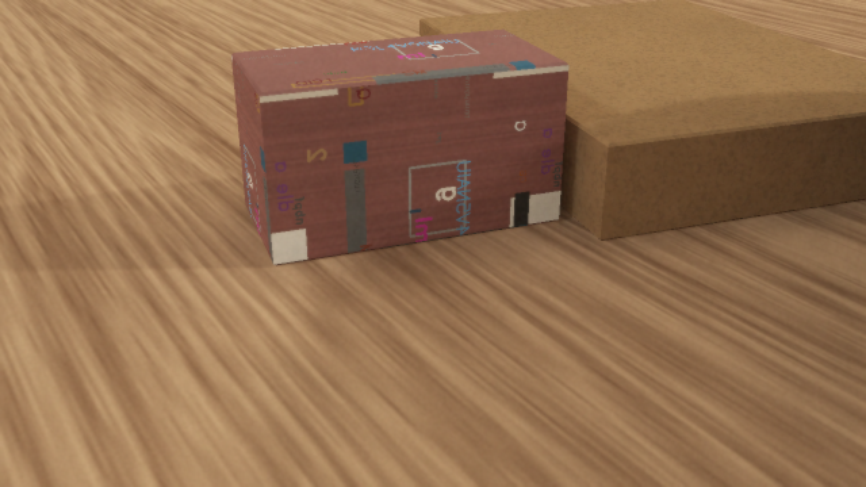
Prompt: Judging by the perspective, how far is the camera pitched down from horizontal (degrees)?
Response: 26°

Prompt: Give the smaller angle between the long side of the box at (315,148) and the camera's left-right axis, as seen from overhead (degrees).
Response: 20°

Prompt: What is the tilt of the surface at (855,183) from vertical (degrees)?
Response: 0°

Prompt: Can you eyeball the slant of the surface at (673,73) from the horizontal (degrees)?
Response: 0°

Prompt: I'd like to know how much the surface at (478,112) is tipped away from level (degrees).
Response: 90°

